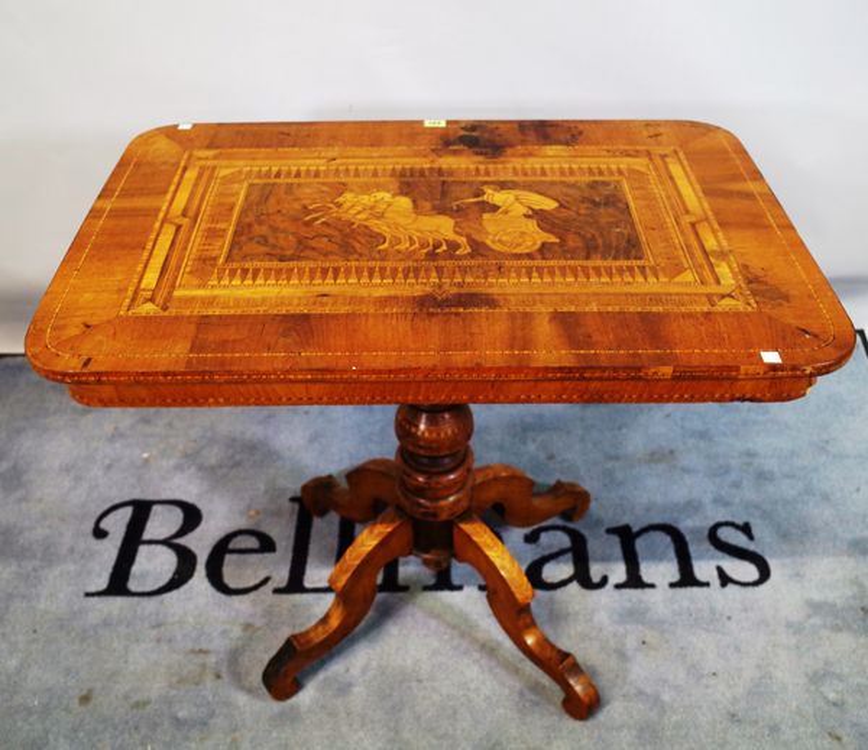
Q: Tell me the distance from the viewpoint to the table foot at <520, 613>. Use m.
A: 1.752 m
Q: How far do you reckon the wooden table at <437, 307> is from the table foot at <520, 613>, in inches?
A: 19.6 in
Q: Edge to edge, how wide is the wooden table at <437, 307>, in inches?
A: 38.1 in
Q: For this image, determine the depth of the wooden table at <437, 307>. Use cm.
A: 147.5 cm
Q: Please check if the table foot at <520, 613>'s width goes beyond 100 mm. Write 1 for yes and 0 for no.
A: 0
